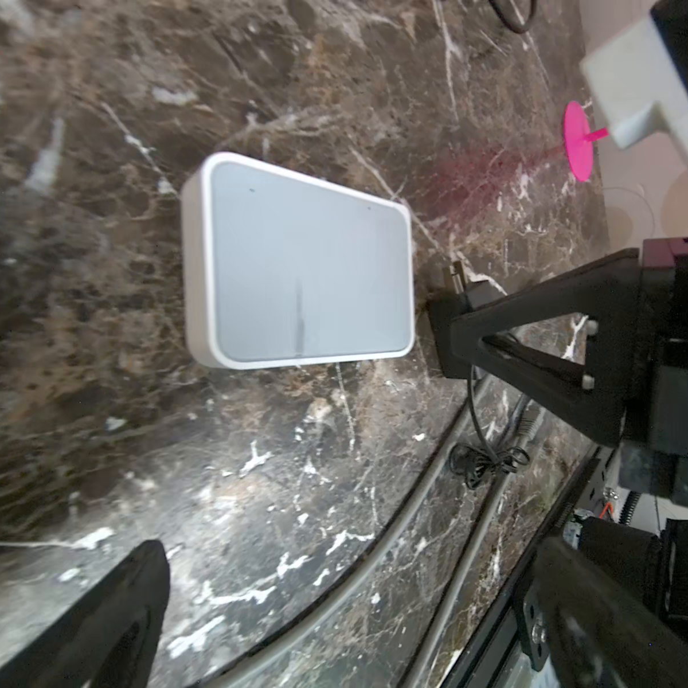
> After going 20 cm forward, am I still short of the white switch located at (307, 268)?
no
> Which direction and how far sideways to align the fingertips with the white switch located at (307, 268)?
Should be 1.5 cm to the left.
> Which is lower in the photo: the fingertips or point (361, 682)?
In the photo, point (361, 682) appears lower than the fingertips.
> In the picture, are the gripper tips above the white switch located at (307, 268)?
No.
